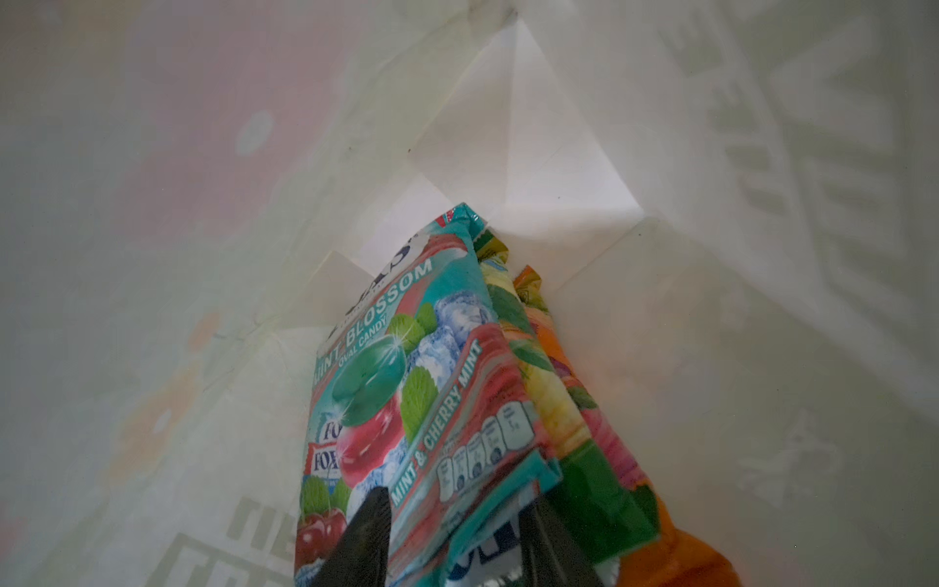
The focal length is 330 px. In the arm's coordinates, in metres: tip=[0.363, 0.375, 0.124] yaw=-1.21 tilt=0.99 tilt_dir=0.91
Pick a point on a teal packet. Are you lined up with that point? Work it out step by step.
Teal packet: at (401, 387)
Spot straight below the gripper: (465, 500)
Offset right in the image ≈ -0.037 m
Offset up in the image ≈ 0.036 m
Image right, in the arm's axes = (cos(yaw), sin(yaw)) = (cos(-1.21), sin(-1.21)) = (0.353, -0.936)
Image up, in the arm's axes = (-sin(yaw), cos(yaw)) = (0.936, 0.353)
Move = offset right · image right + offset up · image up = -0.037 · (0.353, -0.936) + 0.036 · (0.936, 0.353) = (0.021, 0.047) m
New position = tip + move = (0.363, 0.375) + (0.021, 0.047) = (0.384, 0.422) m
Length of the move = √(0.021² + 0.047²) = 0.051 m
Lined up (within 0.02 m)? 0.051 ≥ 0.02, so no
